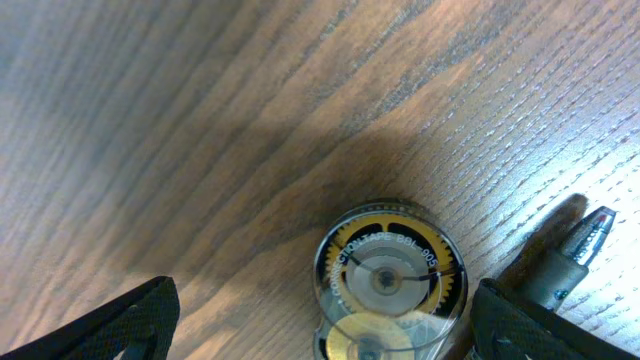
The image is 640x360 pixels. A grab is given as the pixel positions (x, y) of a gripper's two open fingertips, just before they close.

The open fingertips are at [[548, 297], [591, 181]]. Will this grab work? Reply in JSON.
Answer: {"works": false, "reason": "slips"}

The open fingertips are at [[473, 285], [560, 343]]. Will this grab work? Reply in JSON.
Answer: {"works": false, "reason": "misses"}

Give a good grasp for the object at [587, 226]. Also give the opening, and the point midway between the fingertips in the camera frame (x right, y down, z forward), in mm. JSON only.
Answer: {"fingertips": [[516, 224], [617, 278]], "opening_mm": 32, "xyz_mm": [73, 21, 96]}

